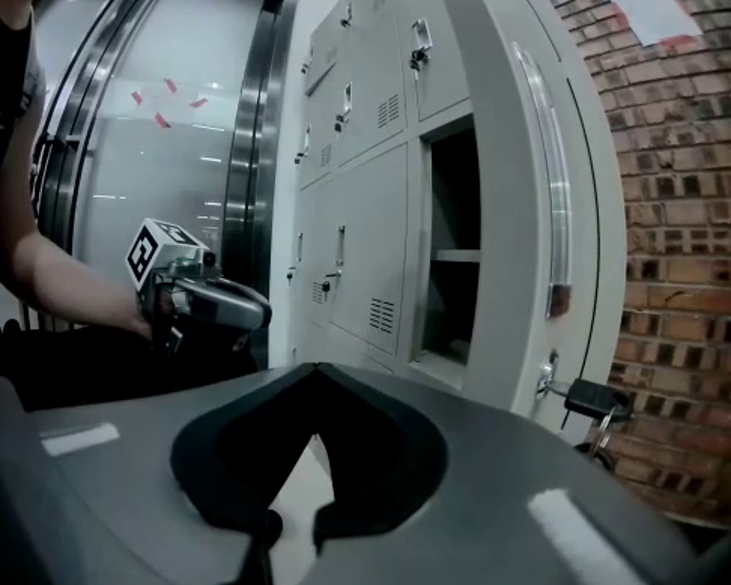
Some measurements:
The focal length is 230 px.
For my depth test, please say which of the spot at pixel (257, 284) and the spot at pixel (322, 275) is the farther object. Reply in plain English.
I think the spot at pixel (257, 284).

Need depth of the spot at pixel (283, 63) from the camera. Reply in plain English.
About 28.8 inches from the camera.

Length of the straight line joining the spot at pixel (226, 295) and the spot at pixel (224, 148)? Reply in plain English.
About 39.9 inches apart.

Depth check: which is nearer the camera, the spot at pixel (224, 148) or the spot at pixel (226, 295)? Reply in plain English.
Pretty sure it's the spot at pixel (226, 295).

